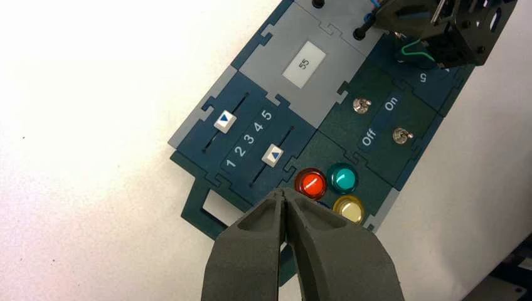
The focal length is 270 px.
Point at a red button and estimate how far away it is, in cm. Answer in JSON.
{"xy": [311, 182], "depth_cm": 26.4}
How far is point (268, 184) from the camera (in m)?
0.266
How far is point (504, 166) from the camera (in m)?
0.407
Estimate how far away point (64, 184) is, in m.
0.322
